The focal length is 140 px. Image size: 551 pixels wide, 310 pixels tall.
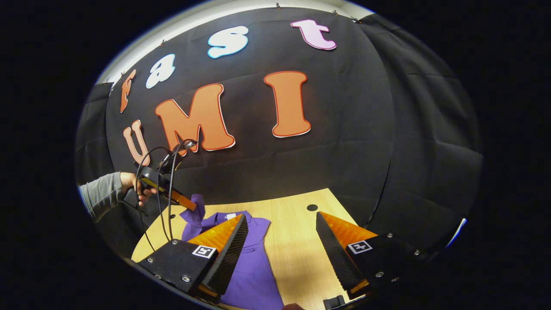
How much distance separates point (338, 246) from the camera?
0.239 feet

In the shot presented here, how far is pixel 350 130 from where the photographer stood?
55.6cm

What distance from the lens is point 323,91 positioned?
1.533 ft

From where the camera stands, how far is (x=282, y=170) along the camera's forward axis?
0.635 meters

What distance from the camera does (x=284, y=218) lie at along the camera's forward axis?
22.34 inches

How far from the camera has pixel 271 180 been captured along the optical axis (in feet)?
2.175

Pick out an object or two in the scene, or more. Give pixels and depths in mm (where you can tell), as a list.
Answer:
- table [297, 241]: 419 mm
- garment [254, 262]: 326 mm
- sleeve [196, 213]

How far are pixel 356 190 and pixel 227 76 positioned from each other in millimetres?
899

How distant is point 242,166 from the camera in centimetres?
60.1

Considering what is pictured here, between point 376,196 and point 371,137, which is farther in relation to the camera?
point 376,196

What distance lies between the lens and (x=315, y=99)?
0.482 metres

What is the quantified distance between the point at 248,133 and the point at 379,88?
67.1cm

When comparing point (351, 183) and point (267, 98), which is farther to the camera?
point (351, 183)

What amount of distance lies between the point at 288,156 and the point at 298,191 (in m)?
0.250

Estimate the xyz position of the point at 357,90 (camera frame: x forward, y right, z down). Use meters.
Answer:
(0.465, 0.363, -0.347)

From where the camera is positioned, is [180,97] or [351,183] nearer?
[180,97]

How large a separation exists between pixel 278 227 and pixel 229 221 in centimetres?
46.8

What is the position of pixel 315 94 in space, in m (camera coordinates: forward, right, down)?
(0.474, 0.156, -0.286)
